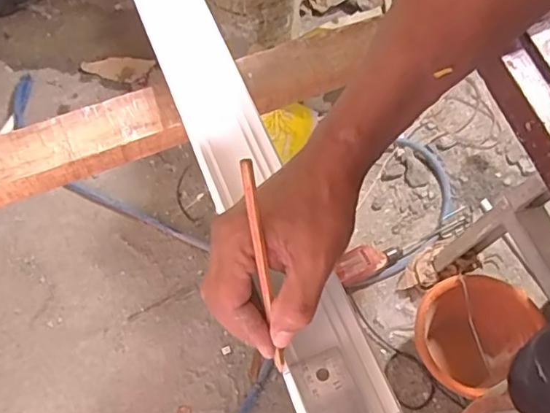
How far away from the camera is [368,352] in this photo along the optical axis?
0.396m

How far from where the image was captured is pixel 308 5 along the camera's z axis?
1.801 m

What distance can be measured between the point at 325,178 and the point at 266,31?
4.297ft

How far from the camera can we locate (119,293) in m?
1.289

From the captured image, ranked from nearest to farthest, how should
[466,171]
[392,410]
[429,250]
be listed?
[392,410], [429,250], [466,171]

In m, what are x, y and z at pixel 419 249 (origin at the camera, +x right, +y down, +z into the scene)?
(0.355, 0.110, 1.363)

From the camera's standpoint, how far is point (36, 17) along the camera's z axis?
1820mm

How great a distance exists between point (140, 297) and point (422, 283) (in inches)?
25.88

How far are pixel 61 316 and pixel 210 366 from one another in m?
0.369

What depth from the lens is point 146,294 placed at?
4.242ft

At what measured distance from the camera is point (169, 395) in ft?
3.890

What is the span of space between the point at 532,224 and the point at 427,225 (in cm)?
38.3

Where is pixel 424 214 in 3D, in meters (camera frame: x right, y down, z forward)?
(0.380, 0.025, 1.422)

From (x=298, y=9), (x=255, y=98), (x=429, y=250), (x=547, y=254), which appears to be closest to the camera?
(x=255, y=98)

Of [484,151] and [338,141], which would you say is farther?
[484,151]

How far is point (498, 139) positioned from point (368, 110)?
52.06 inches

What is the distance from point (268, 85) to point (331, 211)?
0.246 m

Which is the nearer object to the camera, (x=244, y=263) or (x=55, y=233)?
(x=244, y=263)

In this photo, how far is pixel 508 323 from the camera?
4.011 feet

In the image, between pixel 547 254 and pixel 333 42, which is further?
pixel 547 254

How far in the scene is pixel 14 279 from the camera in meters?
1.309

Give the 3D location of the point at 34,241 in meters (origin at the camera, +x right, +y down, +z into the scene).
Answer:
(-0.597, 0.088, 1.352)

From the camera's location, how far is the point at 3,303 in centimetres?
127.3
